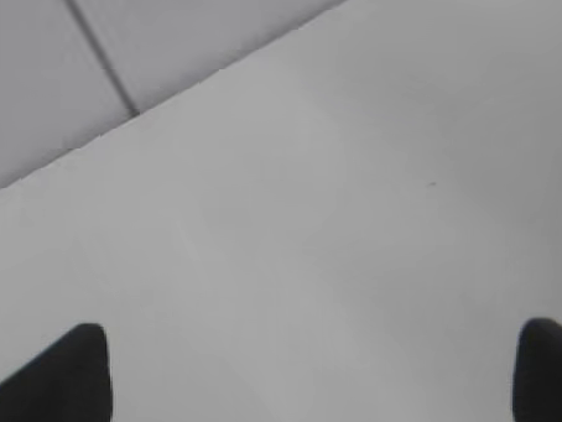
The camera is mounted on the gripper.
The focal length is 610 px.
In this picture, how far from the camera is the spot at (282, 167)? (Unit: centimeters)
around 38.1 centimeters
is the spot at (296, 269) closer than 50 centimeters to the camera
yes
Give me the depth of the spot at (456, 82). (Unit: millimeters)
around 392 millimeters
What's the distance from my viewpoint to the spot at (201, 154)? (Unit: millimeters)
around 407 millimeters
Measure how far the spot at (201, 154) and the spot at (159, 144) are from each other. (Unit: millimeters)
around 36 millimeters
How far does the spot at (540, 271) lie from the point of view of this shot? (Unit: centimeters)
around 29.4 centimeters
